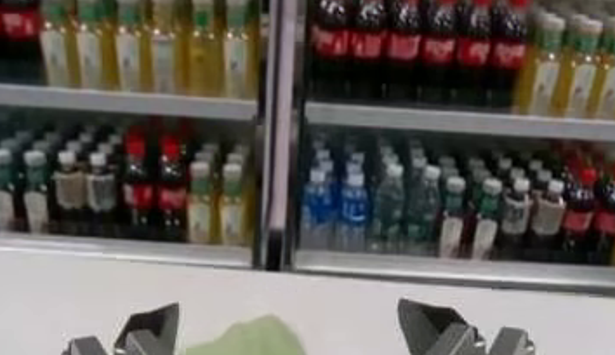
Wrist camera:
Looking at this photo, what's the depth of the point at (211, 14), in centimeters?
114.9 cm, roughly.
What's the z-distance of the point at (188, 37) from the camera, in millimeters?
1174 mm or so.
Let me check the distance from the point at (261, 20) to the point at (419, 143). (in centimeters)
Straight line: 52.5 cm.
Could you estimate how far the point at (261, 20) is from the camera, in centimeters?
I'd say 105.2 cm.
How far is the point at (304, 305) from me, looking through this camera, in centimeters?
37.2 cm.
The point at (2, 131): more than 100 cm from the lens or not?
yes
